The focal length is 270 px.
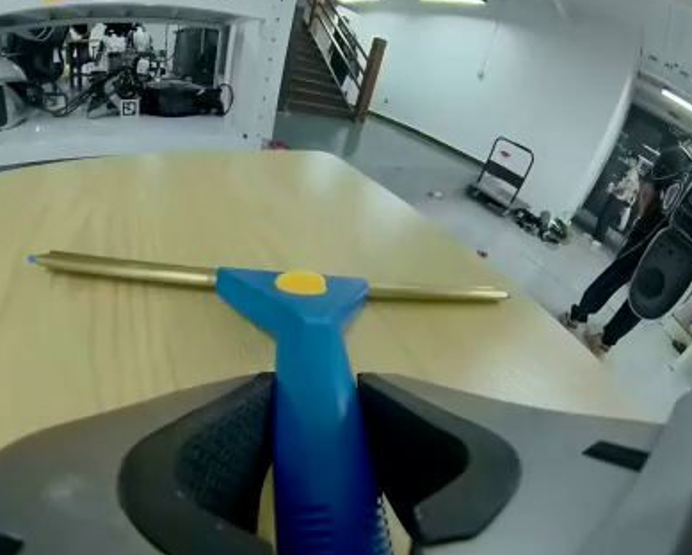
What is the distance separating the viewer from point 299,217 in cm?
24.7

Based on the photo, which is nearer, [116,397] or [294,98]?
[116,397]

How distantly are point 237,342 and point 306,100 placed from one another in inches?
159.04

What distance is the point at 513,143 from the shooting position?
2673 mm

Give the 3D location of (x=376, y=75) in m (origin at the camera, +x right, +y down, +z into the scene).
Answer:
(0.504, -2.835, 3.228)

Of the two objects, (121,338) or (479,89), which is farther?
(479,89)

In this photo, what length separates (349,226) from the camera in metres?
0.26

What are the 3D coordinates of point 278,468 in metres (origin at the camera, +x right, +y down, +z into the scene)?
(-0.021, 0.065, 0.081)

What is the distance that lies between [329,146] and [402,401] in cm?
292.6

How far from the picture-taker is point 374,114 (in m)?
4.66

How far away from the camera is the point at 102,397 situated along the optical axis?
0.290ft

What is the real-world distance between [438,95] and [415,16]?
1.56 meters

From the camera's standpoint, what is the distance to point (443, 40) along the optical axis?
130.75 inches

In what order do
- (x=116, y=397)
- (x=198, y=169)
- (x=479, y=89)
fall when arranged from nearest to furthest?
(x=116, y=397), (x=198, y=169), (x=479, y=89)

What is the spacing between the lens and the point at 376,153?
9.703 ft

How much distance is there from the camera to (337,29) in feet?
11.25

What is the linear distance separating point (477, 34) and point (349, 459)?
16.665ft

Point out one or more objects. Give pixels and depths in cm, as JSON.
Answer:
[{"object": "blade bar", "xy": [128, 265], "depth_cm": 13.6}, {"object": "blue handle", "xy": [312, 395], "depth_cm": 9.4}]
